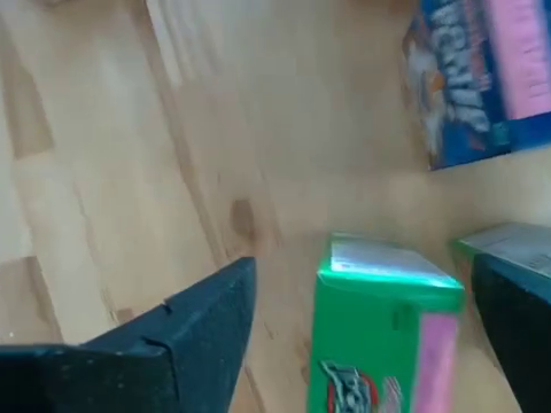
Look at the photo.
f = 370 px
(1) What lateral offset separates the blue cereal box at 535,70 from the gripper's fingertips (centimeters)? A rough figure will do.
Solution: For the blue cereal box at 535,70: 4 cm right.
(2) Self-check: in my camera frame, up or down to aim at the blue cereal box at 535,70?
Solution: It has to go up to point at the blue cereal box at 535,70.
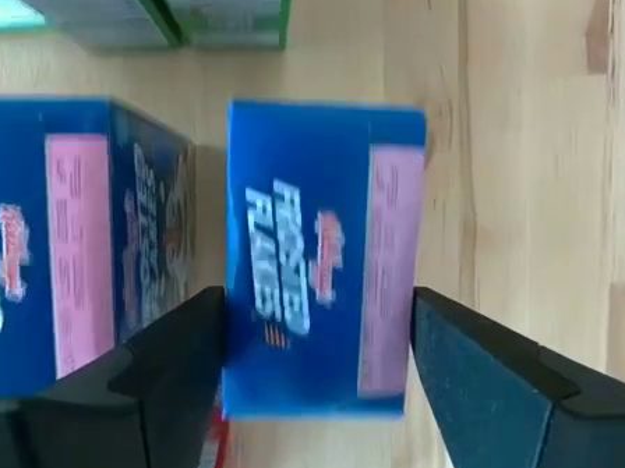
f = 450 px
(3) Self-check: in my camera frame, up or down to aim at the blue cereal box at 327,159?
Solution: It has to go up to point at the blue cereal box at 327,159.
